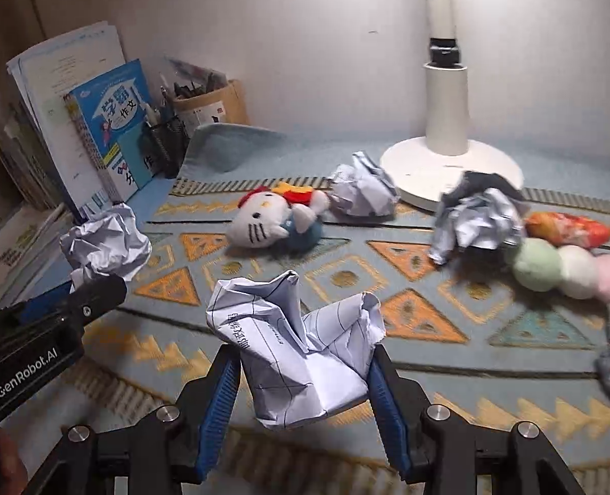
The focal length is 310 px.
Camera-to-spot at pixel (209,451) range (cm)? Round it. 7 centimeters
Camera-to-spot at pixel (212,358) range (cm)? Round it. 20 centimeters
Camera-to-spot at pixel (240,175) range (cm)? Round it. 40 centimeters
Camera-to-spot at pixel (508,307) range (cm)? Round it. 18 centimeters
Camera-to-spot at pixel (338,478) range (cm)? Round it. 12 centimeters
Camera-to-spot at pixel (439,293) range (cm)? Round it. 20 centimeters
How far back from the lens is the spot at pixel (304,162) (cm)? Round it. 39 centimeters
